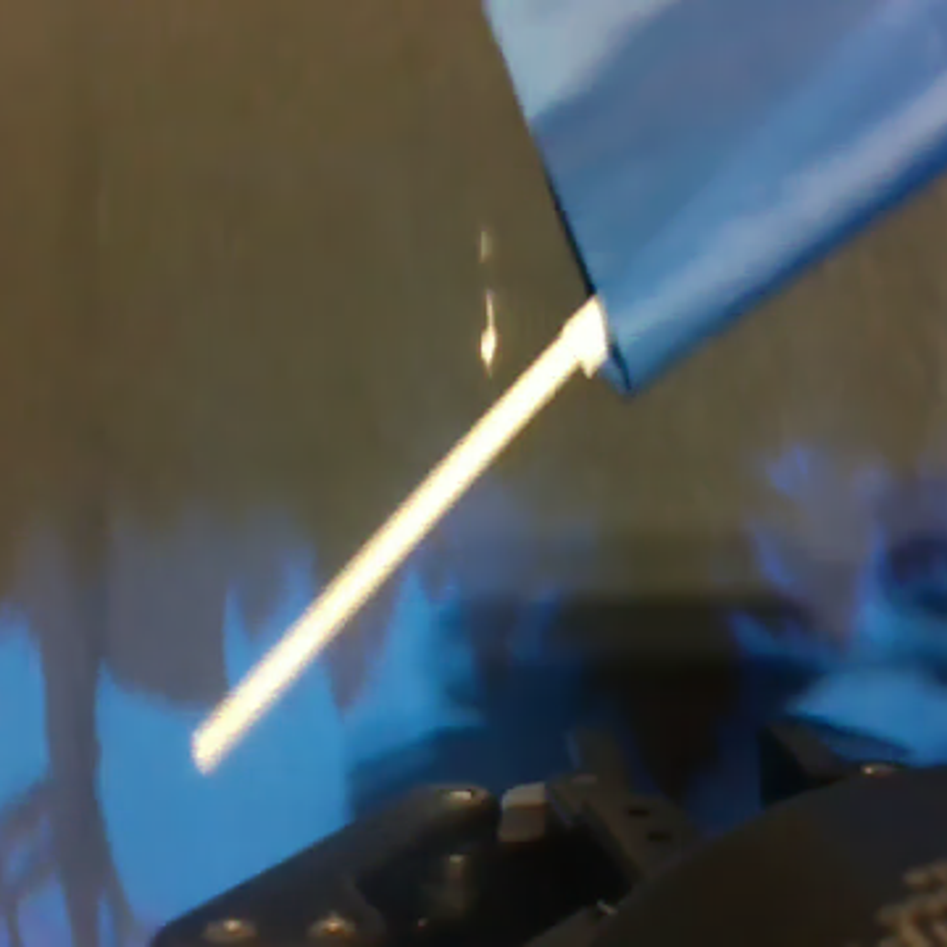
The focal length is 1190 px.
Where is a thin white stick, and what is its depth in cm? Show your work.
Pixel: (580, 351)
Endpoints: (198, 767), (604, 322)
Span in pixels = √((604 − 198)² + (767 − 322)²) = 602 px
Real span ≈ 15.8 cm
Distance = focal length × real span / span in pixels = 1190 × 15.8 / 602 = 31.2 cm
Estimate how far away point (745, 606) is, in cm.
31.0
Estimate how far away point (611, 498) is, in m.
0.31
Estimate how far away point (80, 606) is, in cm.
31.4
